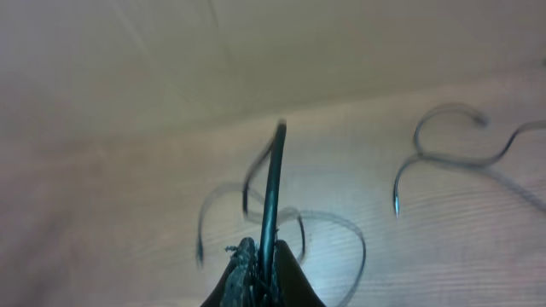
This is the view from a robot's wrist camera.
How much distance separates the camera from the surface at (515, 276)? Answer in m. 0.434 m
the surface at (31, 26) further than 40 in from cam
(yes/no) No
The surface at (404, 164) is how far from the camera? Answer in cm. 54.7 cm
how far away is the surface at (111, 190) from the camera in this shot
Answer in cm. 62.8 cm
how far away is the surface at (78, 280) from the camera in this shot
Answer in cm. 54.3 cm
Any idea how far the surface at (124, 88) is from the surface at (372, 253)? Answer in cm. 56.4 cm
